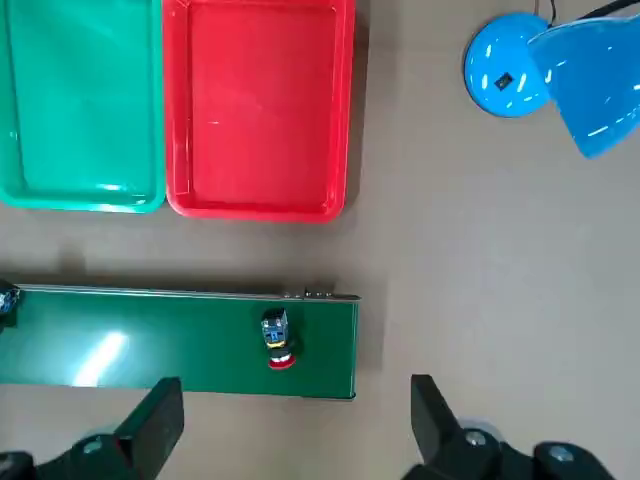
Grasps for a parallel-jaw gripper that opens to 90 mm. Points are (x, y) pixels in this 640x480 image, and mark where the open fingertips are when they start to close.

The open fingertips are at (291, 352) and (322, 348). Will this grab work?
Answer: No

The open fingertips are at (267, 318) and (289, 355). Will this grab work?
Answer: No

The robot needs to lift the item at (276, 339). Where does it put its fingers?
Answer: [[261, 339], [295, 335]]

